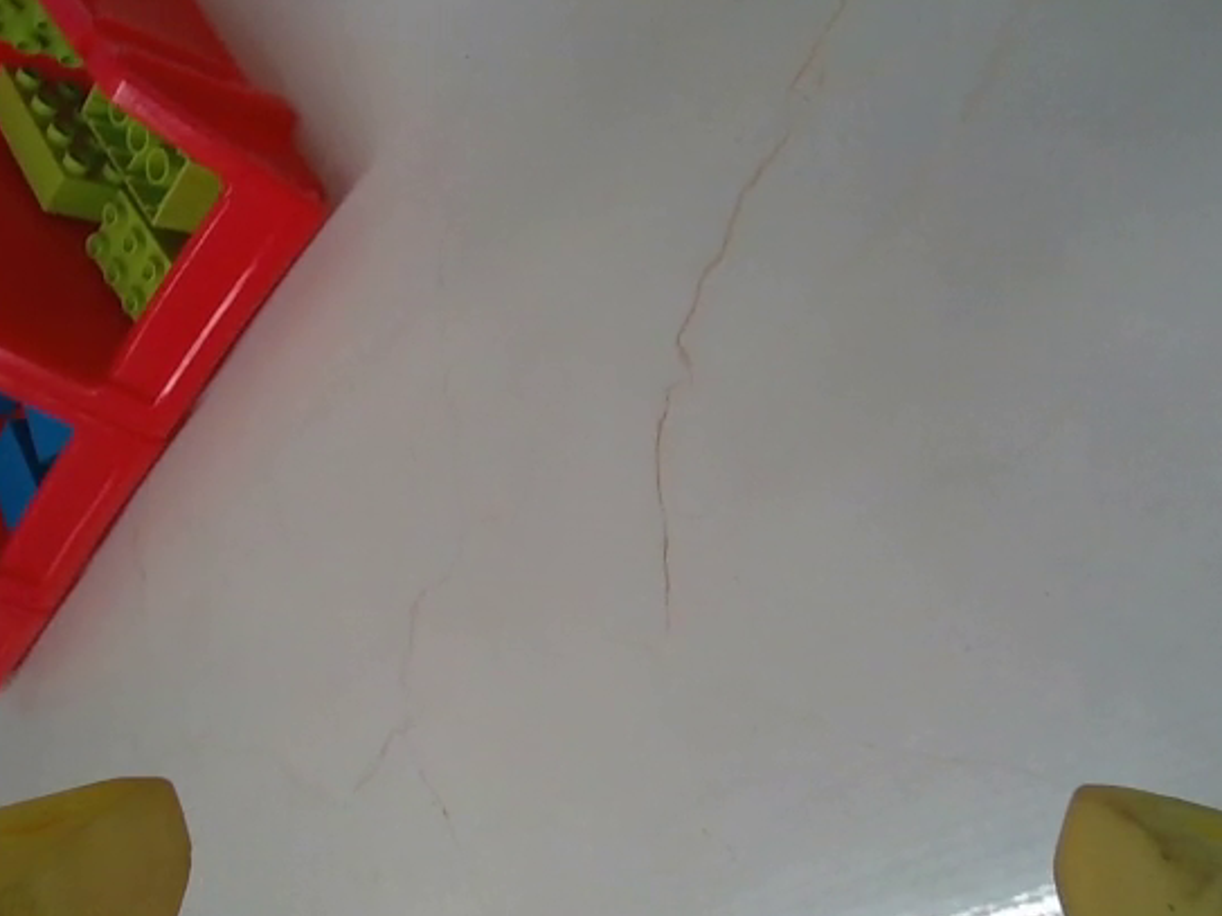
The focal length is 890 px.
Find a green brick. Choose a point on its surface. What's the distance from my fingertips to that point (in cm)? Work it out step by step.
Where the fingertips would meet: pixel (622, 824), depth ~ 9.4 cm
Green brick: pixel (66, 169), depth ~ 34.4 cm
Forward = object depth - fingertip depth = 34.4 - 9.4 = 25.0 cm
Right of the fingertips ~ -21.5 cm
Down from the fingertips ~ -16.7 cm
Straight-line distance = sqrt(forward**2 + right**2 + down**2) = sqrt(25.0**2 + (-21.5)**2 + (-16.7)**2) = 37.0 cm
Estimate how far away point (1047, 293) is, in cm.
20.9
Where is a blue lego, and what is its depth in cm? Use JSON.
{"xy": [12, 462], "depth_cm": 38.1}
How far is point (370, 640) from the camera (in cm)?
33.3
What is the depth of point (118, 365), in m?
0.315
